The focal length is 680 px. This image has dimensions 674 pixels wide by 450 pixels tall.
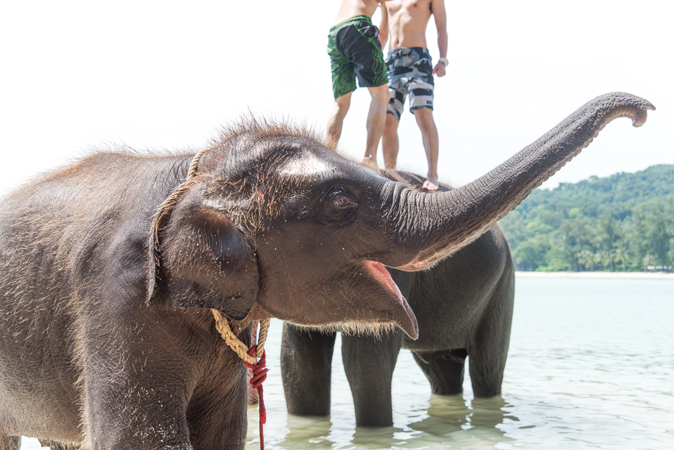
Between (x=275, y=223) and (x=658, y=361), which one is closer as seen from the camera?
(x=275, y=223)

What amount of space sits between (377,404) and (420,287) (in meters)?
1.07

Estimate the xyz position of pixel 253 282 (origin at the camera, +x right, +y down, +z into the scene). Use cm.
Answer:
(-31, 21, 252)

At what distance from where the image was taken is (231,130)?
112 inches

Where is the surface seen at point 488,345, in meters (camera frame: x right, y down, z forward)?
(1.49, 1.18, 6.71)

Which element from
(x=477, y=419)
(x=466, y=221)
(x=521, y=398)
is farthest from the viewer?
(x=521, y=398)

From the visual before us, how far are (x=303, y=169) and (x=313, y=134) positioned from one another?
10.8 inches

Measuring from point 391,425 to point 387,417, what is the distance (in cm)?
8

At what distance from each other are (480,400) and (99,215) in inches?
206

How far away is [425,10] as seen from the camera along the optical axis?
712 centimetres

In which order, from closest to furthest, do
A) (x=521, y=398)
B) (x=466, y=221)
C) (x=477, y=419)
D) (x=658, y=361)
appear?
(x=466, y=221), (x=477, y=419), (x=521, y=398), (x=658, y=361)

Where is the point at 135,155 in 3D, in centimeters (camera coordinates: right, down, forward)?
(-97, -33, 327)

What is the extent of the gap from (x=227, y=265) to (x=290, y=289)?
252 millimetres

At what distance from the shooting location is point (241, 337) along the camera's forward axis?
2873 mm

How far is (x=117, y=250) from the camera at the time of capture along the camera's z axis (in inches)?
103

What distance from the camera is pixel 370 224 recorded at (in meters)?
2.51

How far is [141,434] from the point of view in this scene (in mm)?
2494

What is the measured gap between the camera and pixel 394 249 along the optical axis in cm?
246

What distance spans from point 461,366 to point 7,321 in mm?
5555

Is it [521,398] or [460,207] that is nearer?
[460,207]

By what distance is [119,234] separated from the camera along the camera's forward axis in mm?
2650

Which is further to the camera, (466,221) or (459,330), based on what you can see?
(459,330)

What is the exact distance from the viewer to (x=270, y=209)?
8.29 feet
